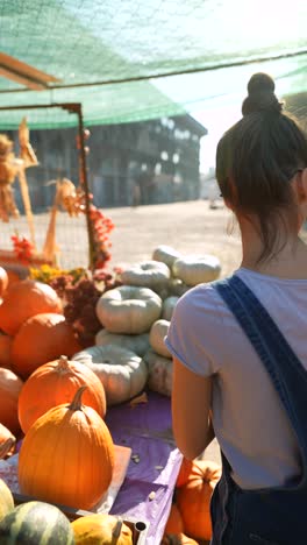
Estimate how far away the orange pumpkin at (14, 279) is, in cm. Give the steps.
Edges: (10, 270), (10, 286)
Physical size ≈ 13.7 cm
Apparent size = 286 − 270 = 16 px
Focal length ≈ 440 px
Depth = focal length × physical size / apparent size = 440 × 13.7 / 16 = 376.8 cm
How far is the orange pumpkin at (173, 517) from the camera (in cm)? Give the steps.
Edges: (174, 503), (167, 534)
Physical size ≈ 14.4 cm
Apparent size = √((174 − 167)² + (534 − 503)²) = 32 px
Depth = focal length × physical size / apparent size = 440 × 14.4 / 32 = 198.0 cm
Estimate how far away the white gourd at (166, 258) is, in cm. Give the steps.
Edges: (154, 248), (175, 260)
Physical size ≈ 17.4 cm
Apparent size = √((175 − 154)² + (260 − 248)²) = 24 px
Depth = focal length × physical size / apparent size = 440 × 17.4 / 24 = 319.0 cm
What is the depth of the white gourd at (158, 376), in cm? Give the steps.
Edges: (150, 350), (169, 397)
Physical size ≈ 26.7 cm
Apparent size = √((169 − 150)² + (397 − 350)²) = 51 px
Depth = focal length × physical size / apparent size = 440 × 26.7 / 51 = 230.4 cm
